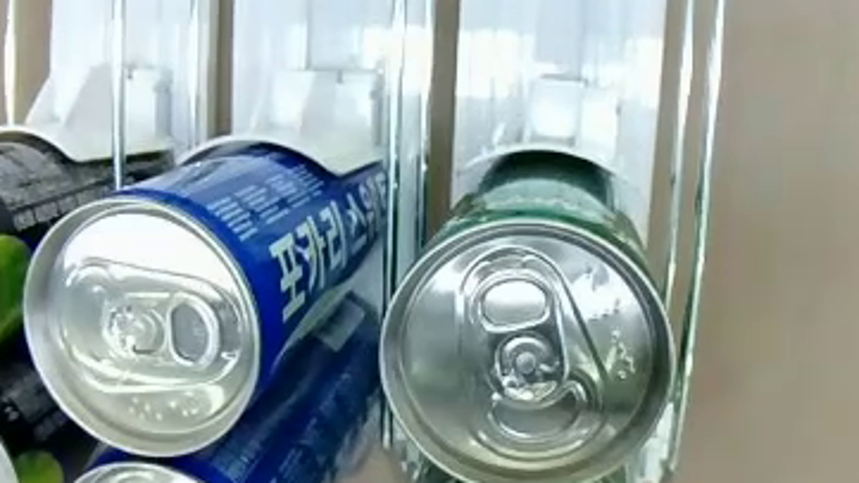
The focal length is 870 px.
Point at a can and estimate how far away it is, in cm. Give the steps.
Location: (529, 353)
Edges: (438, 236), (643, 441)
Size in pixels = sqrt((643 - 438)**2 + (441 - 236)**2) = 290 px
Real size ~ 5.2 cm
Depth = focal length * real size / size in pixels = 870 * 5.2 / 290 = 15.6 cm
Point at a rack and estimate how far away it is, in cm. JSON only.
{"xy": [434, 20], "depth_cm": 26.7}
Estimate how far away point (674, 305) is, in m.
0.290
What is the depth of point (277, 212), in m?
0.176
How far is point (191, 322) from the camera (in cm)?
15.1
